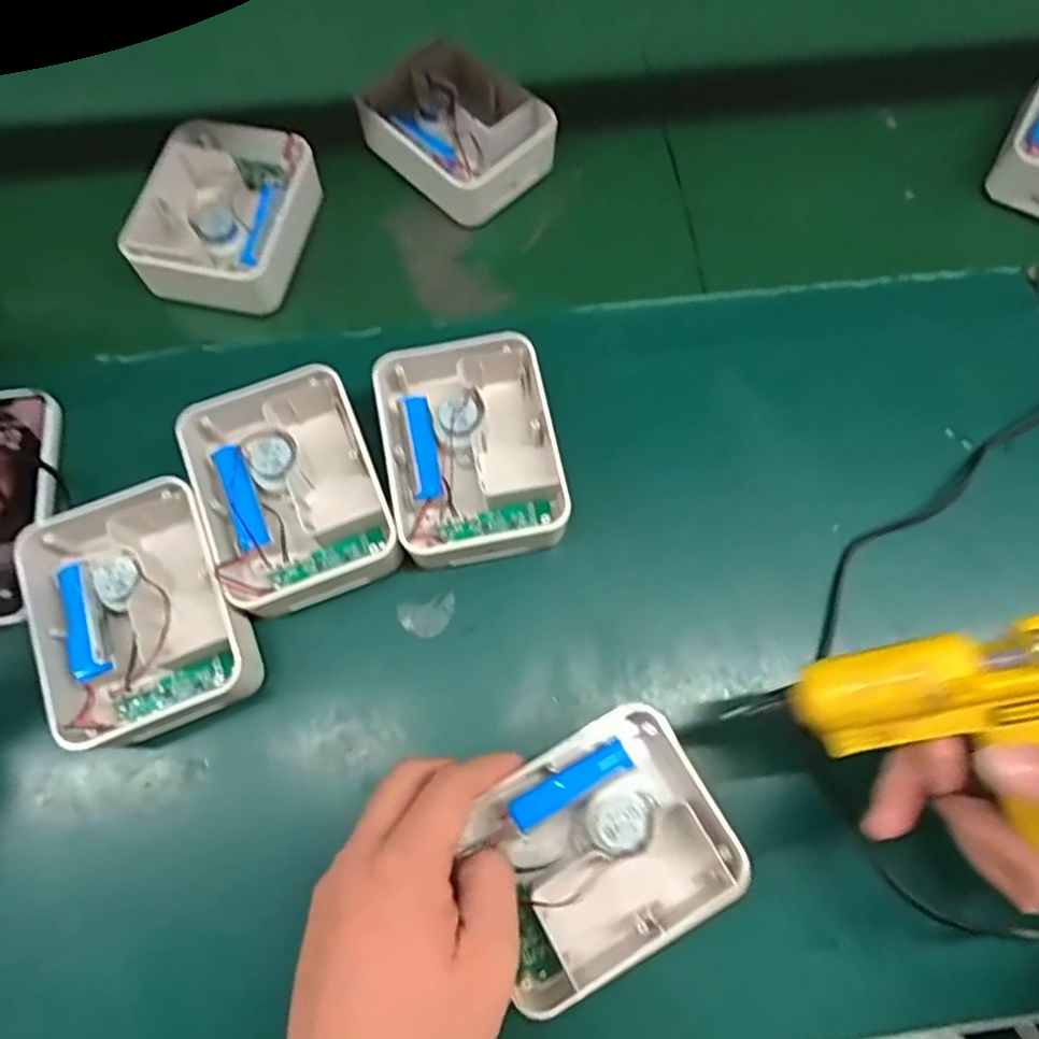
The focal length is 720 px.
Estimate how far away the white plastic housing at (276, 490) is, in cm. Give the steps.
Opposite edges: (250, 385), (323, 601)
True span ≈ 13.5 cm
Apparent span = √((323 − 250)² + (601 − 385)²) = 228 px
Depth = focal length × true span / apparent span = 720 × 13.5 / 228 = 42.6 cm
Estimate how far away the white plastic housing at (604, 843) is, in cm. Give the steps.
Opposite edges: (513, 1006), (747, 855)
True span ≈ 13.9 cm
Apparent span = √((747 − 513)² + (1006 − 855)²) = 278 px
Depth = focal length × true span / apparent span = 720 × 13.9 / 278 = 36.0 cm
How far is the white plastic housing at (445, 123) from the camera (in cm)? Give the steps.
Opposite edges: (394, 66), (535, 185)
True span ≈ 13.8 cm
Apparent span = √((535 − 394)² + (185 − 66)²) = 185 px
Depth = focal length × true span / apparent span = 720 × 13.8 / 185 = 53.7 cm
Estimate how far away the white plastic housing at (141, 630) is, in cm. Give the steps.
Opposite edges: (88, 502), (171, 731)
True span ≈ 13.6 cm
Apparent span = √((171 − 88)² + (731 − 502)²) = 244 px
Depth = focal length × true span / apparent span = 720 × 13.6 / 244 = 40.1 cm
